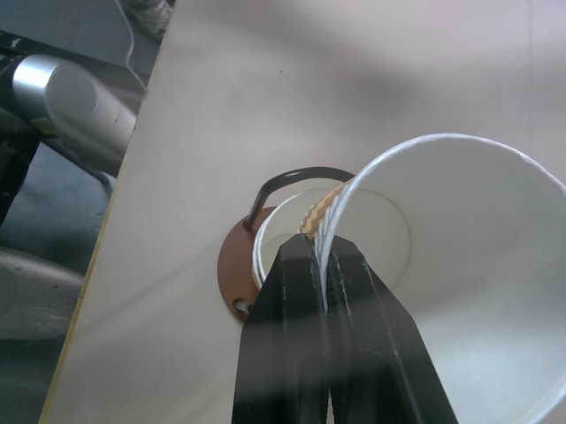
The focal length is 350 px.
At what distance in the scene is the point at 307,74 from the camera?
33.6cm

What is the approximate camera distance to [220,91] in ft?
1.036

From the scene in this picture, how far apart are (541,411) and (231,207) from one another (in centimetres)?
24.1

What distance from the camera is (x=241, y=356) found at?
0.200 feet

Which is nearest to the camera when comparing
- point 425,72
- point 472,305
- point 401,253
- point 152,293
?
point 472,305

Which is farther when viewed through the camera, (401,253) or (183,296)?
(183,296)

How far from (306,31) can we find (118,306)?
1.007ft

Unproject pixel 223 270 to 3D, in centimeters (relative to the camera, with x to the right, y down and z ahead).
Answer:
(-4.3, 4.6, 27.5)

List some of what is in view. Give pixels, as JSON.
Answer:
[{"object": "cup wall", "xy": [460, 265]}]

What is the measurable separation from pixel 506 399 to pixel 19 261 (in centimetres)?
47.8

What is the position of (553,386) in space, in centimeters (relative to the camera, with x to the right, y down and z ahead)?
(6.8, 4.3, 8.5)

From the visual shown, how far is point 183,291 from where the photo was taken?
0.273m

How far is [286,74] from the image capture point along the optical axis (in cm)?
33.2

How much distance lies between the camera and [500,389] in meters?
0.091

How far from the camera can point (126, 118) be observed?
0.491 m

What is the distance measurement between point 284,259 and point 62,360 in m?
0.255

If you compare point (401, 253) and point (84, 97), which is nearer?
point (401, 253)

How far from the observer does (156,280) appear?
0.889 ft
